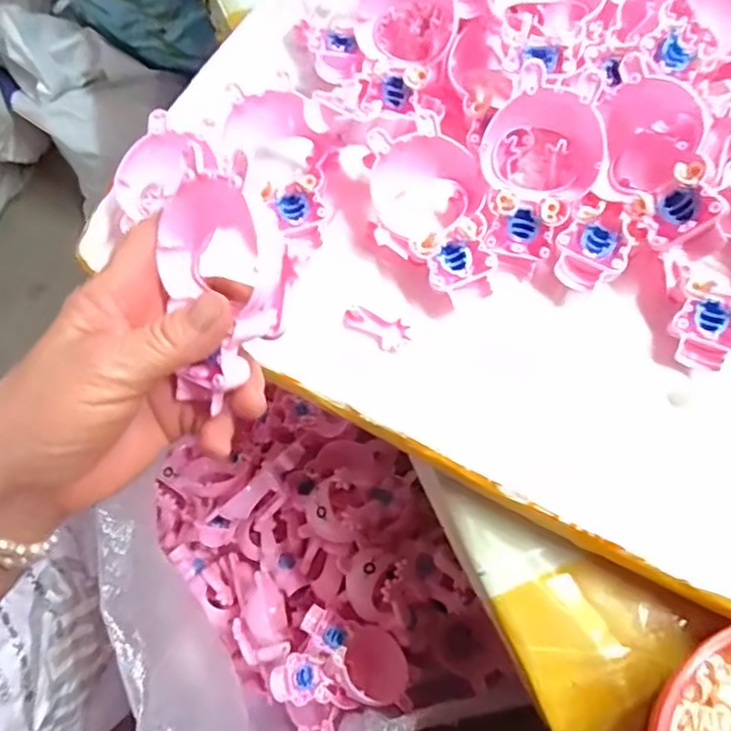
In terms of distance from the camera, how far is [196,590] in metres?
0.547

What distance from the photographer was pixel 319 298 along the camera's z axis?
1.104 feet

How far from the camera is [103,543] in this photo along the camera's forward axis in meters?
0.434

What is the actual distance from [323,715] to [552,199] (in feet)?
1.427

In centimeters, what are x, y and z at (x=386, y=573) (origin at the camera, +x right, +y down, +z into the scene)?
(1.7, 17.1, 49.3)

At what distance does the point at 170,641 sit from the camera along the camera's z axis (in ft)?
1.498

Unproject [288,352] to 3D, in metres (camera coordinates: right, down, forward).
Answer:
(-0.041, -0.007, 0.321)

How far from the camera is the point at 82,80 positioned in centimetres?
94.2

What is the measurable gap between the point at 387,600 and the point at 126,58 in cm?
92.1

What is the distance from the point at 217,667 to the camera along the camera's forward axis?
0.484 metres

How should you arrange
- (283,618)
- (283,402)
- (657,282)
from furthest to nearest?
(283,402) > (283,618) > (657,282)

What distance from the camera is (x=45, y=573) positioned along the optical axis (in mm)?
542

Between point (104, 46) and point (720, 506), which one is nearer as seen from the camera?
point (720, 506)

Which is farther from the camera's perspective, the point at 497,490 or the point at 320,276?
the point at 320,276

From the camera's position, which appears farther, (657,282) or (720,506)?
(657,282)

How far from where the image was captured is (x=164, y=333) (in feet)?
0.731

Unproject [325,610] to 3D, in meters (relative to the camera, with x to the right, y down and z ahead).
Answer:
(-0.033, 0.202, 0.493)

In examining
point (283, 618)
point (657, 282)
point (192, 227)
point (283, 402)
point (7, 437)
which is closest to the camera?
point (7, 437)

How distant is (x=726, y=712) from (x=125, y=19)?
3.377 ft

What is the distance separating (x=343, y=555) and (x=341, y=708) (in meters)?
0.120

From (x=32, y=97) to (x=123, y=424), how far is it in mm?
948

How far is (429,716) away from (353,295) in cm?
30.0

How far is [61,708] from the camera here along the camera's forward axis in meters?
0.512
